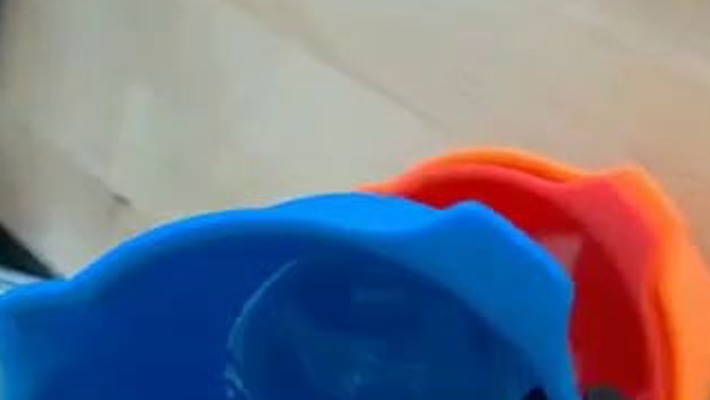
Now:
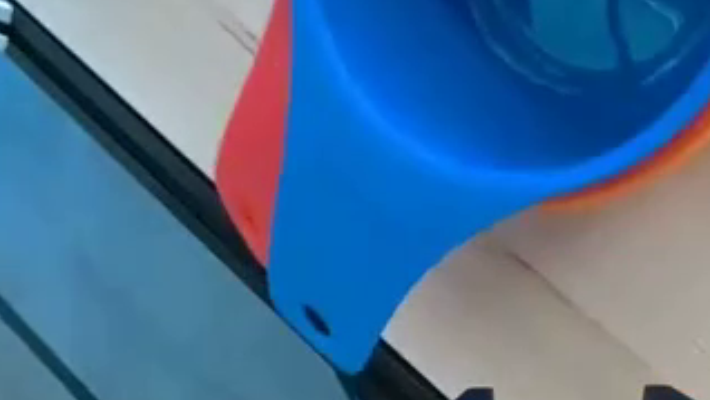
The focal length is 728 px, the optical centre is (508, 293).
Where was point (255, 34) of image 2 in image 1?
hidden
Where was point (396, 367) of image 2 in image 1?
out of view
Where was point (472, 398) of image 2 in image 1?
on the gripper
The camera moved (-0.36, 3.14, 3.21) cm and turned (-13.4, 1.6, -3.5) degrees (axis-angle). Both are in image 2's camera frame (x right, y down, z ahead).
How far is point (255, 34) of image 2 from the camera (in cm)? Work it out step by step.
Same point in image 1: hidden, so can't triangulate
Depth ≈ 20.7 cm
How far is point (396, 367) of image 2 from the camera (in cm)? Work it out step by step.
Same point in image 1: out of view, so can't triangulate
Depth ≈ 21.6 cm
